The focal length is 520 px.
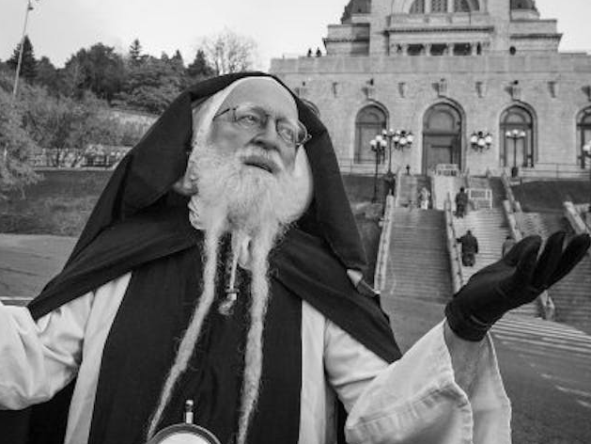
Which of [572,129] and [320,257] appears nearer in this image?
[320,257]

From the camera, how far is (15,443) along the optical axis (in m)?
2.25

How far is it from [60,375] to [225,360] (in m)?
0.69

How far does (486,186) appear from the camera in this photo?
34.0m

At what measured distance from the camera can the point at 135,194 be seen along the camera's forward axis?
2.52 metres

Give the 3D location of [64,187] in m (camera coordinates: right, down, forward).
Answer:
(-15.67, -2.37, 35.14)

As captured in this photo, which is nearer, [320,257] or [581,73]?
[320,257]

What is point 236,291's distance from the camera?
235 cm

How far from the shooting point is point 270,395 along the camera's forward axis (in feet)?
7.22

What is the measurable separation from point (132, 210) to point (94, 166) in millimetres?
46058

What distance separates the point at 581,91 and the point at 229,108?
46.0m

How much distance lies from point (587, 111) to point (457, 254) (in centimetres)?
2820

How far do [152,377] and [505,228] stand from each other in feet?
85.2

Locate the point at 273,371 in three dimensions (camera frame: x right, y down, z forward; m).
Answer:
(-0.09, 0.61, 2.23)

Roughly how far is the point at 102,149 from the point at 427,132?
1175 inches

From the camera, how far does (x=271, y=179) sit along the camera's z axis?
8.62ft

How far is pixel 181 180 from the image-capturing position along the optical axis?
2.71 meters

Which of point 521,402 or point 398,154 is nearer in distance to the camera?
point 521,402

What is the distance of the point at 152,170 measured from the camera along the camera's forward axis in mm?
2526

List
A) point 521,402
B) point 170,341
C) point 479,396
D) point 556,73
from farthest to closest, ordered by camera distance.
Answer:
point 556,73
point 521,402
point 170,341
point 479,396

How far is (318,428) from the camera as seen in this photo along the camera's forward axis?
7.48 ft

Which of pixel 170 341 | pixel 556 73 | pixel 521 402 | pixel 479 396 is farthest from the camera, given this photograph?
pixel 556 73

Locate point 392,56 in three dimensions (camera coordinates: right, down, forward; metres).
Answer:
(8.49, -14.51, 44.88)
